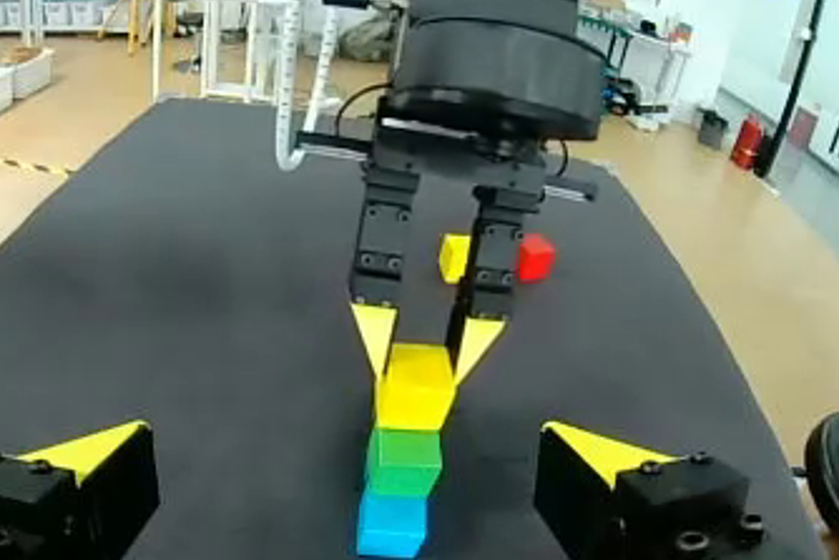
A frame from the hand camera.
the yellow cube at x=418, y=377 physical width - 1.3 inches
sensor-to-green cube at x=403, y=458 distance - 9.0 inches
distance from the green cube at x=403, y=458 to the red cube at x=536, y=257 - 11.0 inches
